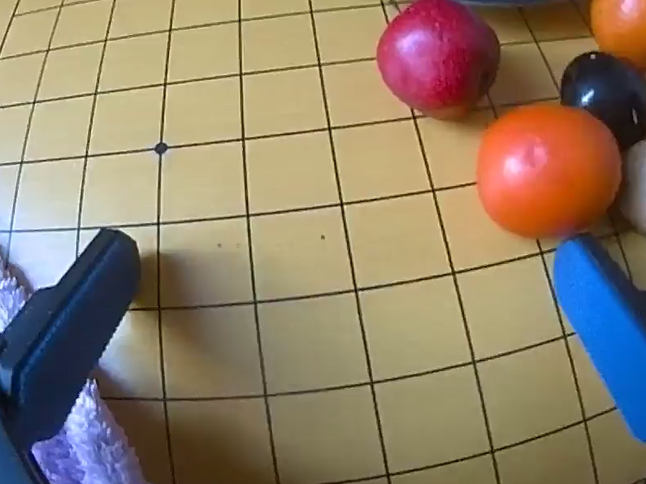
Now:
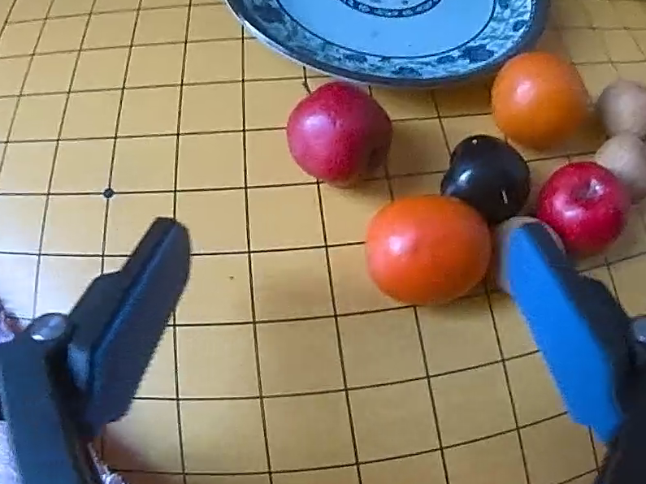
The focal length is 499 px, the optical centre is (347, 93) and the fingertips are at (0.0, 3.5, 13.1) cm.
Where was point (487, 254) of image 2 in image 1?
[617, 183]
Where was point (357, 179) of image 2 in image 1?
[465, 107]
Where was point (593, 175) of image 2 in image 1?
out of view
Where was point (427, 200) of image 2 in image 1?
[555, 117]
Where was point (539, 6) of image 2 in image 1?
out of view
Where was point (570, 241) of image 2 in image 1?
out of view
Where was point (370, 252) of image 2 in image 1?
[489, 186]
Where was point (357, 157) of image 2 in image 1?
[468, 78]
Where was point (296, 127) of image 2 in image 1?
[391, 50]
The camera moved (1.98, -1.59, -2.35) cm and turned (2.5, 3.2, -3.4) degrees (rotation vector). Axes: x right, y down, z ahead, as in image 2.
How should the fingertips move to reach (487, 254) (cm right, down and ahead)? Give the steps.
Match in image 1: (617, 183)
Lens distortion: too large to triangulate
Estimated depth ≈ 12.9 cm
Right of the camera ≈ 3.9 cm
Down from the camera ≈ 4.5 cm
Offset = (right, down, depth) - fingertips = (3.9, 4.5, 12.9) - (0.0, 3.5, 13.1) = (3.9, 1.0, -0.2) cm
Would the fingertips close on that exact spot? maybe
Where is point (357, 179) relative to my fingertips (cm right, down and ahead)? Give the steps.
Match in image 1: (465, 107)
Lens distortion: small
Without the rotation = (465, 107) rotated by (-2.5, -3.2, 3.4) degrees = (435, 135)
Disparity in x = 435 - 357 = 78 px
Pixels from centre = 435 - 347 = 88 px
Depth = (focal length * move right - pixels from centre * move ahead) / disparity = (499 * 1.98 - 88 * (-2.35)) / 78 = (988.02 - (-206.8)) / 78 = 1194.82 / 78 = 15.3 cm
Right of the camera = (x - centre x) * depth / focal length = (357 - 347) * 15.3 / 499 = 0.3 cm
Down from the camera = (y - centre y) * depth / focal length = (179 - 93) * 15.3 / 499 = 2.6 cm
Offset = (right, down, depth) - fingertips = (0.3, 2.6, 15.3) - (0.0, 3.5, 13.1) = (0.3, -0.9, 2.2) cm
Would the fingertips close on that exact spot? no
